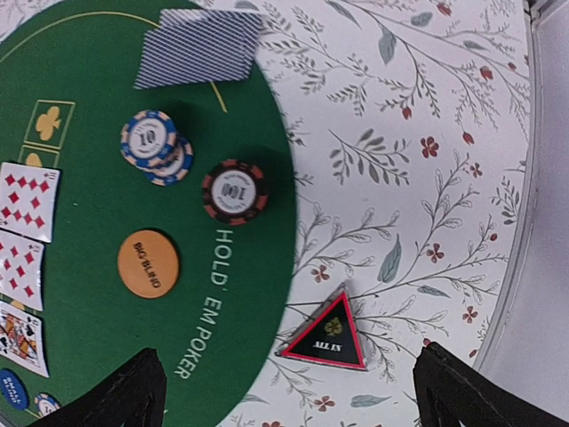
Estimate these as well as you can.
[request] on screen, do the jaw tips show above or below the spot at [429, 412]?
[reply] above
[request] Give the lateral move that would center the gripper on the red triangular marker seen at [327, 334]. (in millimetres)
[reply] 27 mm right
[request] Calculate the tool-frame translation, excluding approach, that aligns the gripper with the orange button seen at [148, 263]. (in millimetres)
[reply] 97 mm left, 30 mm down
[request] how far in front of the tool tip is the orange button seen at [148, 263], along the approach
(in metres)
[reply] about 0.101 m
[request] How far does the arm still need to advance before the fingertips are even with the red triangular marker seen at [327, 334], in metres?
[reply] about 0.075 m
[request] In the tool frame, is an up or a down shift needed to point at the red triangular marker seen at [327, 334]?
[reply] down
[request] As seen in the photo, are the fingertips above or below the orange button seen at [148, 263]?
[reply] below
